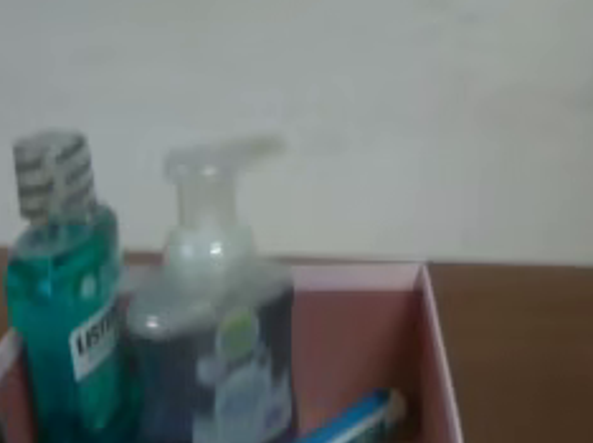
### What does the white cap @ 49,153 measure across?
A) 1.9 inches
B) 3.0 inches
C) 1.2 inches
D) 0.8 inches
C) 1.2 inches

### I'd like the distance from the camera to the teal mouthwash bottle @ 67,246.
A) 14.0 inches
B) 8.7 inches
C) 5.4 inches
A) 14.0 inches

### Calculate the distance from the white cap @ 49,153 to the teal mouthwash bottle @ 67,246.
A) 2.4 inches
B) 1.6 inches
B) 1.6 inches

